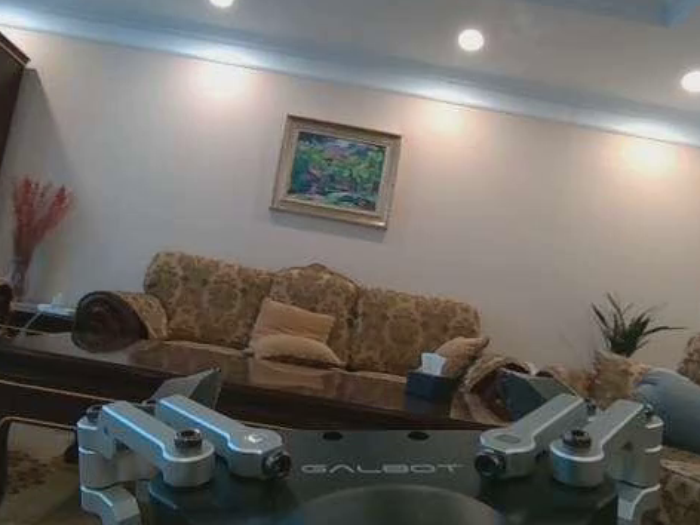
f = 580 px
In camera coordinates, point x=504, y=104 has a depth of 4.02 m.
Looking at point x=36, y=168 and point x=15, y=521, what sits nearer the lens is point x=15, y=521.
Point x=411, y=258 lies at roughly 3.88 m from the camera.
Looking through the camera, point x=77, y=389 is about 1.61 m away.
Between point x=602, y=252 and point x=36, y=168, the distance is 3.84 m.
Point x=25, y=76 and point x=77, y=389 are 3.07 m apart.
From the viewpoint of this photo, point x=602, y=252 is 3.98 m away.
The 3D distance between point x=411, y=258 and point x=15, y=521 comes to 2.73 m.
